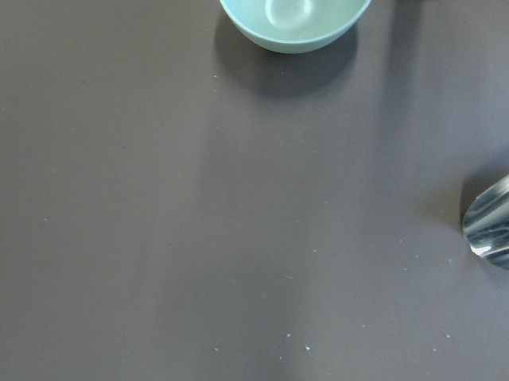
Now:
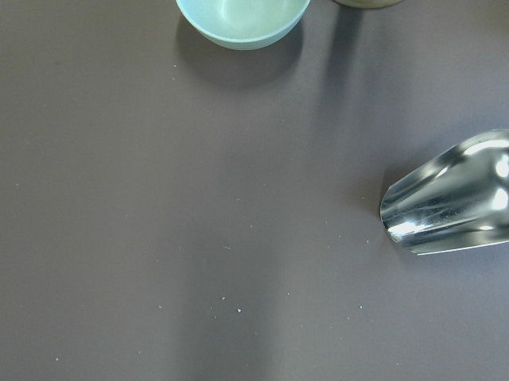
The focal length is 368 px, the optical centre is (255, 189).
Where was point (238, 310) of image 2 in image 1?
[307, 348]
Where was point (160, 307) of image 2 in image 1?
[217, 349]
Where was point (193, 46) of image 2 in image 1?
[234, 51]
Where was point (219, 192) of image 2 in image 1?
[275, 214]
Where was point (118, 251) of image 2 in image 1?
[164, 287]
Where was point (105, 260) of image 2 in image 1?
[150, 298]
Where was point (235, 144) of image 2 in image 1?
[289, 158]
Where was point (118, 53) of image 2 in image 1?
[150, 64]
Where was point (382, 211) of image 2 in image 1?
[465, 228]
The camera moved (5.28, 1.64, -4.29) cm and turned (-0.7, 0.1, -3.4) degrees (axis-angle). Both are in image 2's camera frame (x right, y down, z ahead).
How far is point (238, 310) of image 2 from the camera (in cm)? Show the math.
In image 1: (307, 348)
Lens distortion: small
With the camera's turn undone = (307, 348) rotated by (0.7, -0.1, 3.4) degrees = (297, 345)
Disparity in x = 297 - 238 = 59 px
Pixels from centre = 297 - 255 = 42 px
Depth = (focal length * move right - pixels from centre * move ahead) / disparity = (368 * 5.28 - 42 * (-4.29)) / 59 = (1943.04 - (-180.18)) / 59 = 2123.22 / 59 = 36.0 cm
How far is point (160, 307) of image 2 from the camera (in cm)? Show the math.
In image 1: (217, 349)
Lens distortion: small
With the camera's turn undone = (217, 349) rotated by (0.7, -0.1, 3.4) degrees = (207, 341)
Disparity in x = 207 - 160 = 47 px
Pixels from centre = 207 - 255 = -48 px
Depth = (focal length * move right - pixels from centre * move ahead) / disparity = (368 * 5.28 - (-48) * (-4.29)) / 47 = (1943.04 - 205.92) / 47 = 1737.12 / 47 = 37.0 cm
